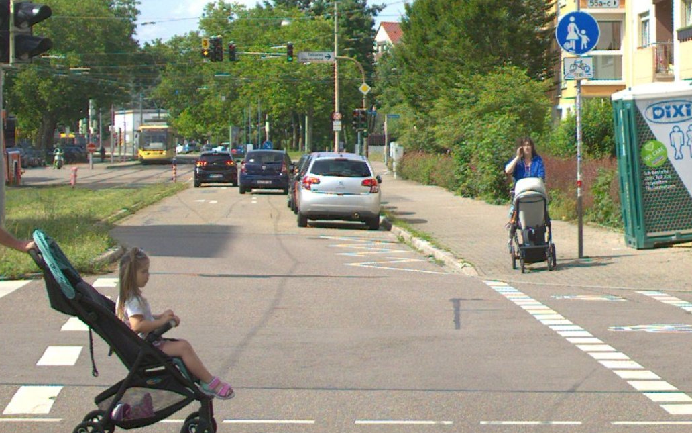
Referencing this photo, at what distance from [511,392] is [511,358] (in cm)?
244

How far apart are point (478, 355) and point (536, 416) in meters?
3.85

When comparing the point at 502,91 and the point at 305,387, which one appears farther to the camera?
the point at 502,91

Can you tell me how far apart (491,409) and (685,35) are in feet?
186

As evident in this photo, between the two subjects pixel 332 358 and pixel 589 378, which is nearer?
pixel 589 378

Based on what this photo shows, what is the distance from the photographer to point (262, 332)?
18765 mm

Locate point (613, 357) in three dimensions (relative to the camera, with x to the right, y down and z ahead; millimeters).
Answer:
(1923, 1008, 16498)

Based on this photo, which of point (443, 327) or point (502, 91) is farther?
point (502, 91)

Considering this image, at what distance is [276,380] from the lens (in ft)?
48.3

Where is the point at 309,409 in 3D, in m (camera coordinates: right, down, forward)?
(-0.21, 1.10, 13.17)

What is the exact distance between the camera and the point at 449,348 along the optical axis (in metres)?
17.4

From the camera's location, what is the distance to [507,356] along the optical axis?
16701 mm

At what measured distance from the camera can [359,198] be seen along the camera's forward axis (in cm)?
4684

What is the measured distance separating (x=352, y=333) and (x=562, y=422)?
6451 mm

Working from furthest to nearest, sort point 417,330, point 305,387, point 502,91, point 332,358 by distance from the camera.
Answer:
point 502,91 > point 417,330 > point 332,358 > point 305,387

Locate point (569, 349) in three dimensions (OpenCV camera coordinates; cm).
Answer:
(168, 99, 1726)

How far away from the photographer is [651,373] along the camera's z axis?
1522 centimetres

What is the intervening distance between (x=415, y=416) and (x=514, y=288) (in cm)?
1282

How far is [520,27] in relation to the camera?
7954 cm

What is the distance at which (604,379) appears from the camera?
14775 millimetres

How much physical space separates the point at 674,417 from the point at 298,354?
4475mm

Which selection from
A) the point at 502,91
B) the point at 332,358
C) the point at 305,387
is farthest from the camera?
the point at 502,91

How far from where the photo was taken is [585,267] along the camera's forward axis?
29.6 metres
